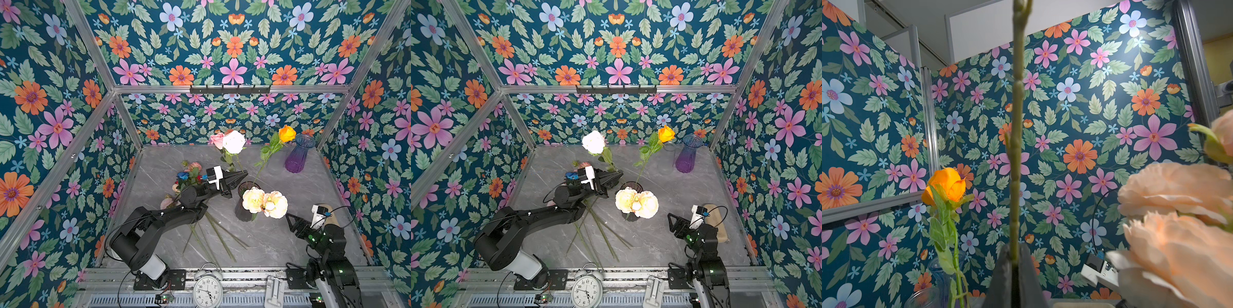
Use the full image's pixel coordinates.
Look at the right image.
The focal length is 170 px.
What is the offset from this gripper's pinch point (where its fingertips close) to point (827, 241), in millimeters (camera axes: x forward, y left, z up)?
(289, 479, -147)

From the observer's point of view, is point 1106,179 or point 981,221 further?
point 981,221

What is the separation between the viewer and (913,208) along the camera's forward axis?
634 millimetres

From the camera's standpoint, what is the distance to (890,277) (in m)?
0.510

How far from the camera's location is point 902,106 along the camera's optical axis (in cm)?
64.9

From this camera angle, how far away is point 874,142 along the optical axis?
522 millimetres

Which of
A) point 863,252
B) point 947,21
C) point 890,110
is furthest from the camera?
point 947,21

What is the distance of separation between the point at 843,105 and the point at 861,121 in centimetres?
5.7

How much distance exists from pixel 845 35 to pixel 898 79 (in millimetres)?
180

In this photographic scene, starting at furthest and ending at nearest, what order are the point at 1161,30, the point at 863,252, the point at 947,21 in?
the point at 947,21 > the point at 1161,30 > the point at 863,252

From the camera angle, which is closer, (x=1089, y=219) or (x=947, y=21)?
(x=1089, y=219)

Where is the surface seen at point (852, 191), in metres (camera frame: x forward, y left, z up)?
(0.446, 0.488, -0.098)

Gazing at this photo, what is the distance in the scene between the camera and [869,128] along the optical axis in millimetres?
514

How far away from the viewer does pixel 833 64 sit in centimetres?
43.9

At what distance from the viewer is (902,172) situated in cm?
60.9

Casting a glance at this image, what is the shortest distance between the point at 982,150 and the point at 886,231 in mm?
415

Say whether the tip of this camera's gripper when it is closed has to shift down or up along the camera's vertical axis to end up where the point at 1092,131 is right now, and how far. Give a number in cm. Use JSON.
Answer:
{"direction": "up", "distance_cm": 12.9}

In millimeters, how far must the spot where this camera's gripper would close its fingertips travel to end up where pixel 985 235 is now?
701

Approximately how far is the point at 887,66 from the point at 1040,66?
58.0 centimetres

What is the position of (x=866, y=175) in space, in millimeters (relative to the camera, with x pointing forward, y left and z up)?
(486, 487, -61)

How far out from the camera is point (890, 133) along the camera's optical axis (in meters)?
0.581

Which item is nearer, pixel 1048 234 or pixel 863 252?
pixel 863 252

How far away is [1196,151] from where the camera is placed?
60.2cm

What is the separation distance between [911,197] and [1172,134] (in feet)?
3.074

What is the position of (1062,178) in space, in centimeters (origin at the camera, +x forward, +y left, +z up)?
(67.3, -12.9, -8.9)

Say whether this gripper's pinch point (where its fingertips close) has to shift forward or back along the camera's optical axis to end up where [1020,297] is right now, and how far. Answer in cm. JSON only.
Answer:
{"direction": "back", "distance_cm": 3.3}

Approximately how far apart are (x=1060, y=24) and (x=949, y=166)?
0.722 metres
